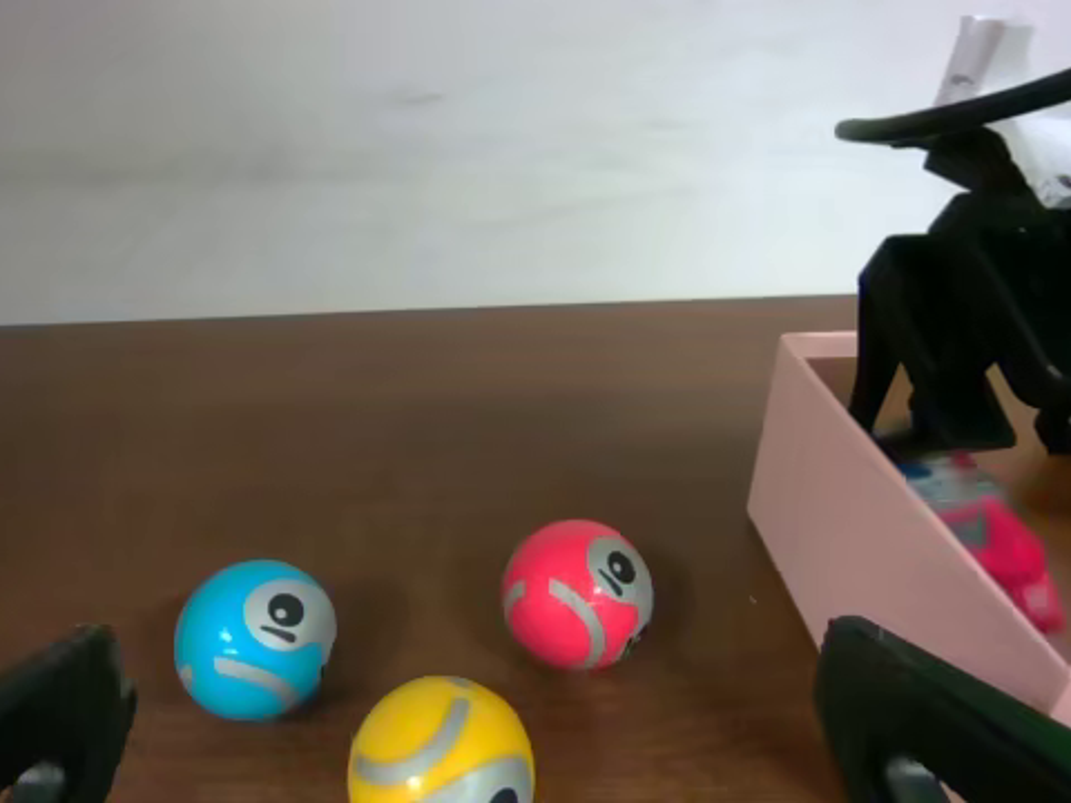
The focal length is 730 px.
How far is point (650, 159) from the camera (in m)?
0.564
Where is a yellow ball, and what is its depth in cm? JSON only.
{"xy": [440, 743], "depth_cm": 20.9}
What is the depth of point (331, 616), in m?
0.280
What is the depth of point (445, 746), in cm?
20.9
